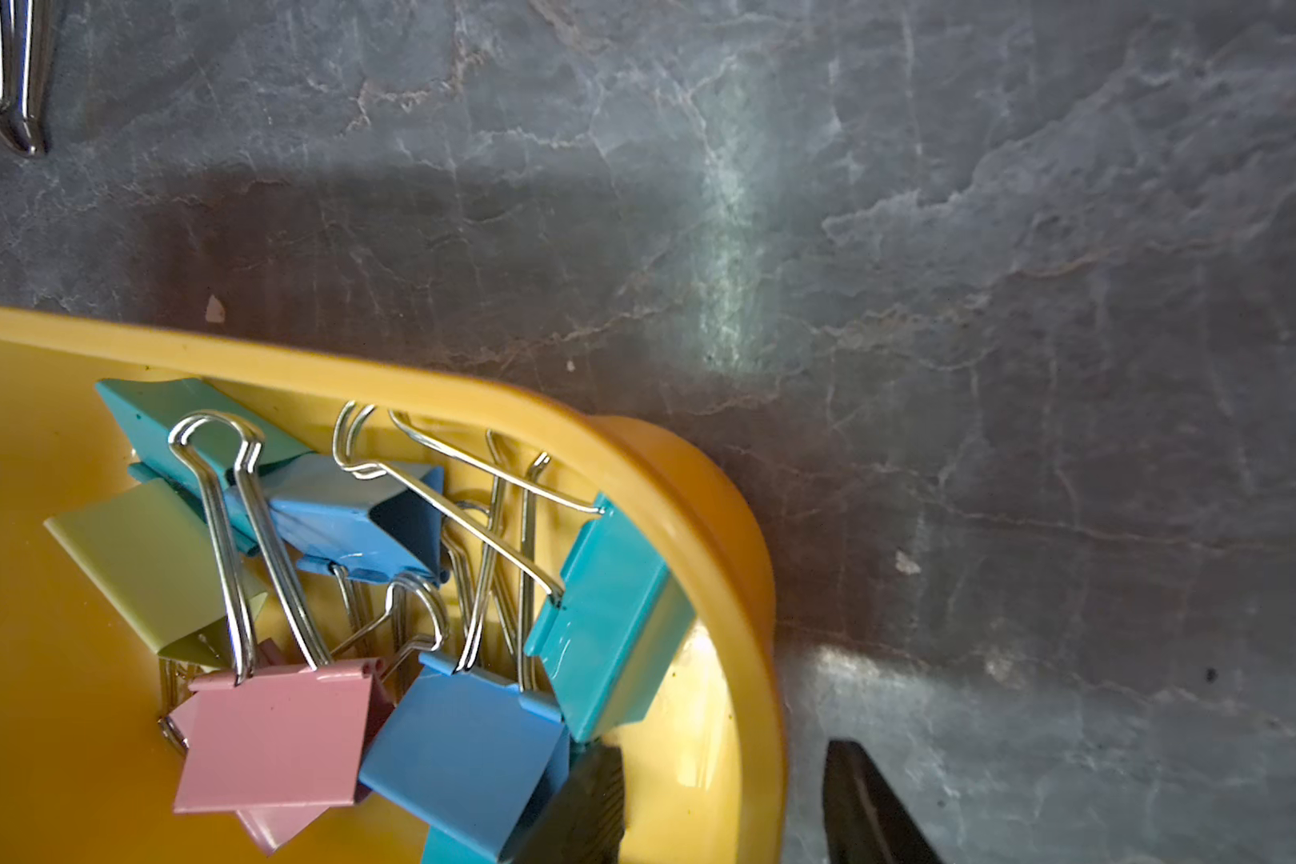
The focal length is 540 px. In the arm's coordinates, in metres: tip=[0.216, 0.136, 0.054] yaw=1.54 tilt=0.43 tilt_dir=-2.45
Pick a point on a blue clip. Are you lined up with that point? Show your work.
Blue clip: pixel (606, 642)
Spot straight below the gripper: (770, 658)
Error right in the picture ≈ -0.029 m
Error up in the picture ≈ 0.014 m
Picture right, in the arm's axes = (cos(yaw), sin(yaw)) = (cos(1.54), sin(1.54)) = (0.031, 1.000)
Picture up, in the arm's axes = (-sin(yaw), cos(yaw)) = (-1.000, 0.031)
Move = error right · picture right + error up · picture up = -0.029 · (0.031, 1.000) + 0.014 · (-1.000, 0.031) = (-0.015, -0.029) m
New position = tip + move = (0.216, 0.136) + (-0.015, -0.029) = (0.201, 0.107) m
Distance to move = √((-0.015)² + (-0.029)²) = 0.033 m
Lined up (within 0.02 m)? 0.033 ≥ 0.02, so no
